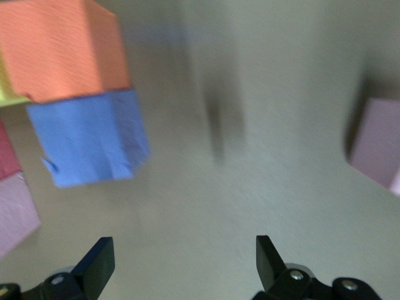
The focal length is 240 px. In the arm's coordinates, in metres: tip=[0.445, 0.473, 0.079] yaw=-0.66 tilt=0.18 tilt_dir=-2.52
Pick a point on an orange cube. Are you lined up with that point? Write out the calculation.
Orange cube: at (63, 50)
Spot straight below the gripper: (193, 188)
Offset right in the picture ≈ -0.076 m
Offset up in the picture ≈ 0.122 m
Picture right, in the arm's axes = (cos(yaw), sin(yaw)) = (cos(-0.66), sin(-0.66)) = (0.790, -0.613)
Picture up, in the arm's axes = (-sin(yaw), cos(yaw)) = (0.613, 0.790)
Move = offset right × picture right + offset up × picture up = -0.076 × (0.790, -0.613) + 0.122 × (0.613, 0.790) = (0.015, 0.143) m
New position = tip + move = (0.445, 0.473) + (0.015, 0.143) = (0.460, 0.616) m
Distance to move = √(0.015² + 0.143²) = 0.144 m
Lined up (within 0.02 m)? 0.144 ≥ 0.02, so no
